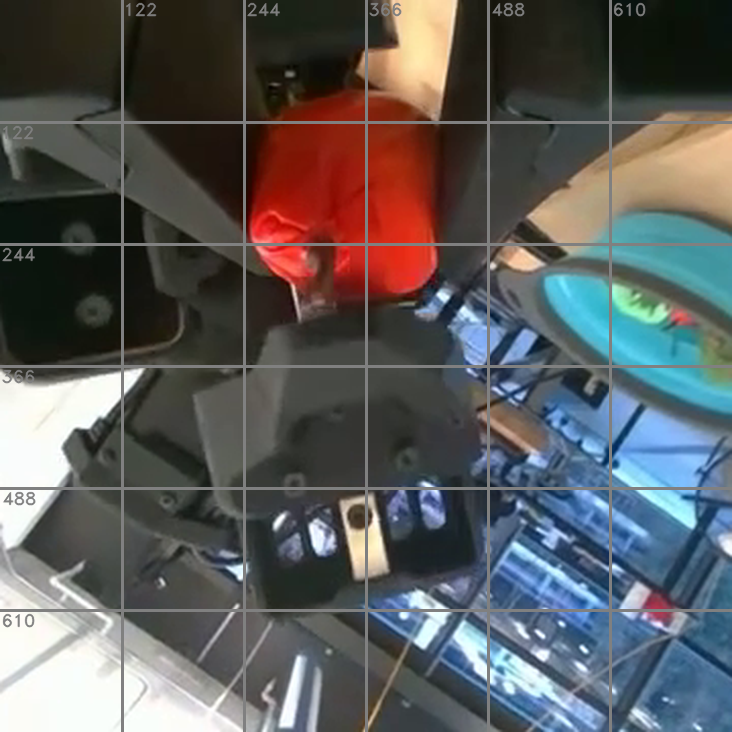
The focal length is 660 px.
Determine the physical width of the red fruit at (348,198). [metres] 0.024m
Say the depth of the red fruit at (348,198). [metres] 0.085m
